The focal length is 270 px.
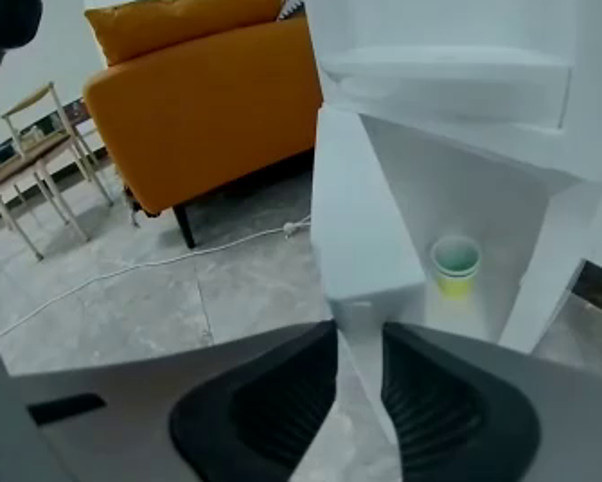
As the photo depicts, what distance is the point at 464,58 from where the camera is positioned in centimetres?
10.8

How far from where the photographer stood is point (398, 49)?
6.79 inches

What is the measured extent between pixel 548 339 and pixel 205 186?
880 mm

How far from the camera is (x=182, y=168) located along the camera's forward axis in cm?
71.8

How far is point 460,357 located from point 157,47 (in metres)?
0.801

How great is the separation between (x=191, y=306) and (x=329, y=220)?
2.089 feet

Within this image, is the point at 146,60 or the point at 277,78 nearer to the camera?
the point at 146,60

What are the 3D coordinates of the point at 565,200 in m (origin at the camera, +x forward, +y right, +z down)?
(0.132, 0.181, -0.021)

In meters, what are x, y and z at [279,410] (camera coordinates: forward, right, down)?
(0.088, -0.009, 0.057)

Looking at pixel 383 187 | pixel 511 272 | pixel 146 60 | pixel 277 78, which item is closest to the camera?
pixel 383 187

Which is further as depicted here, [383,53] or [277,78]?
[277,78]

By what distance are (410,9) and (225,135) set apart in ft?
2.128

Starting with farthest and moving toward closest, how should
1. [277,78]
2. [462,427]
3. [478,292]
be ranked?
1. [277,78]
2. [478,292]
3. [462,427]

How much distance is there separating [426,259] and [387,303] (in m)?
0.367

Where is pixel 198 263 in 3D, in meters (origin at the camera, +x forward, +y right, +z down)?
(0.791, -0.293, 0.068)

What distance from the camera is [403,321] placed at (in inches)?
4.30

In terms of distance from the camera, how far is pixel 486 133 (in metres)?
0.128

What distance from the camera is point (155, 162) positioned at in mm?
680

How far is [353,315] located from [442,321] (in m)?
0.364

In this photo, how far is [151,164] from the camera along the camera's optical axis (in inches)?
26.71

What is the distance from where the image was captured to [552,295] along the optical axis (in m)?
0.180

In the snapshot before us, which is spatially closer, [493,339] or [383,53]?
[383,53]

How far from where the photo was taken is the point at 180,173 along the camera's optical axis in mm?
724
